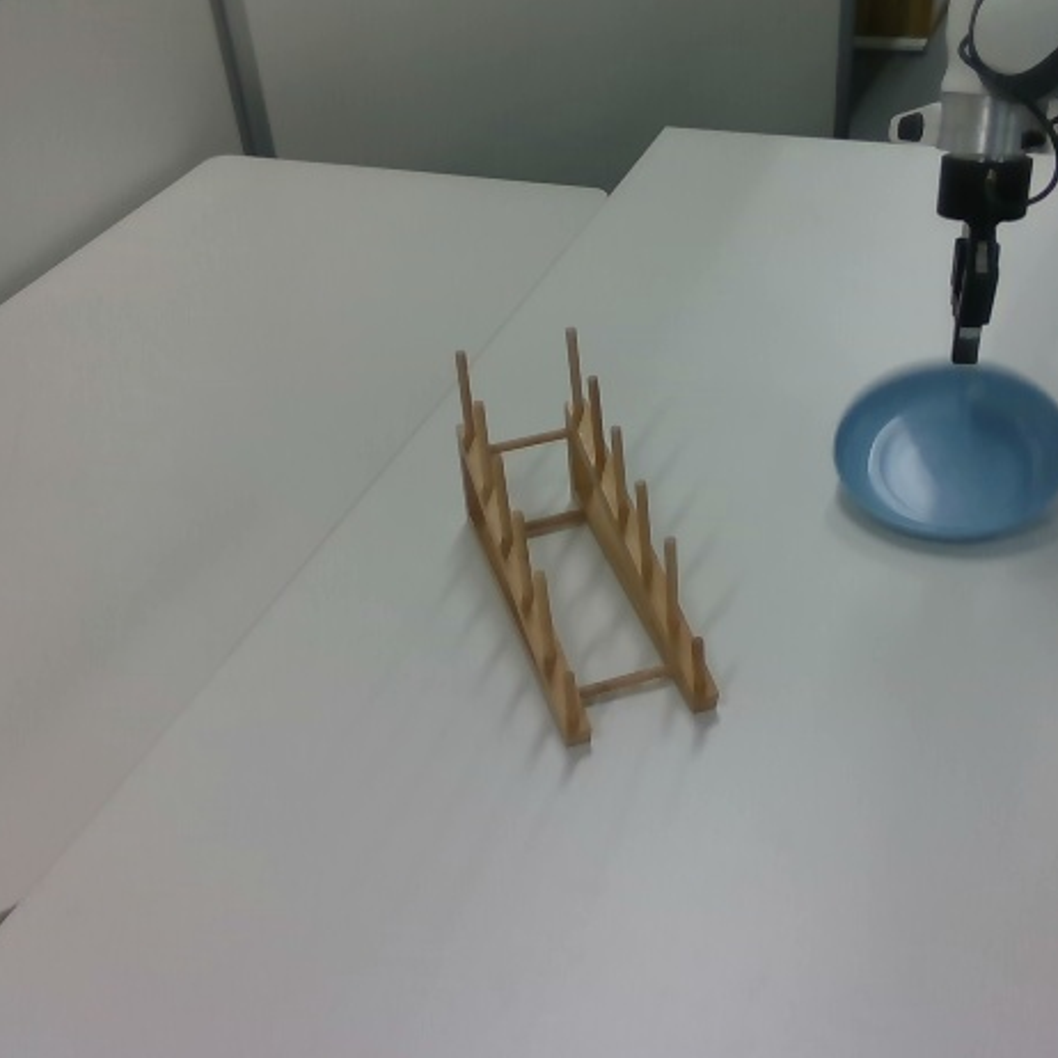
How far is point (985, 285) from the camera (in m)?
1.167
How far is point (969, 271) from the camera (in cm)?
116.1
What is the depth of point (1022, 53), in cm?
100.4
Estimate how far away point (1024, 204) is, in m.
1.177
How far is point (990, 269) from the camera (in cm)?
115.8
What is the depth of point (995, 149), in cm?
114.2
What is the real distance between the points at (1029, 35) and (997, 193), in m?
0.183
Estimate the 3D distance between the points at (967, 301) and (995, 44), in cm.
23.5
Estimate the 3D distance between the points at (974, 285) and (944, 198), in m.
0.082
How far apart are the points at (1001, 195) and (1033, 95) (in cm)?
14.4
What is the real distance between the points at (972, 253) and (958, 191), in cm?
5.3
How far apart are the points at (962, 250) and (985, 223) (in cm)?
3.6
